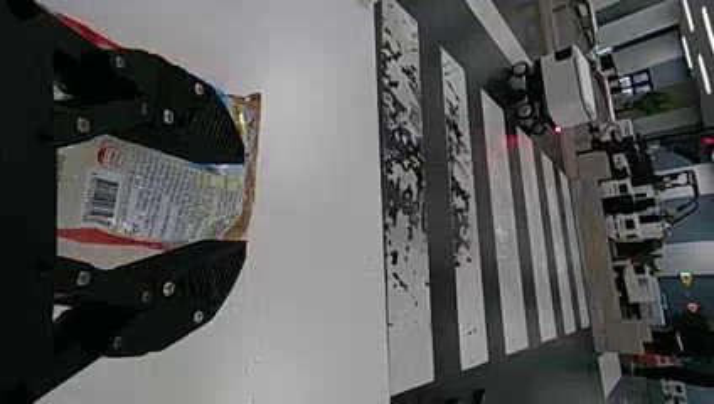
### Point (543, 150) or the bag at pixel (159, 197): which one is nearer the camera?
(a) point (543, 150)
(b) the bag at pixel (159, 197)
b

### Point (376, 260) is less than 0.9 m from camera, true?
(a) Yes
(b) No
a

### Point (622, 212) is it farther from camera than point (474, 221)?
(a) Yes
(b) No
a

### In this picture, how far from the camera is point (474, 189)?
(a) 2.8 m
(b) 5.8 m
(c) 1.3 m
(d) 0.6 m
a

### Estimate how far from the lens point (479, 182) is.
(a) 1.8 m
(b) 1.1 m
(c) 2.9 m
c

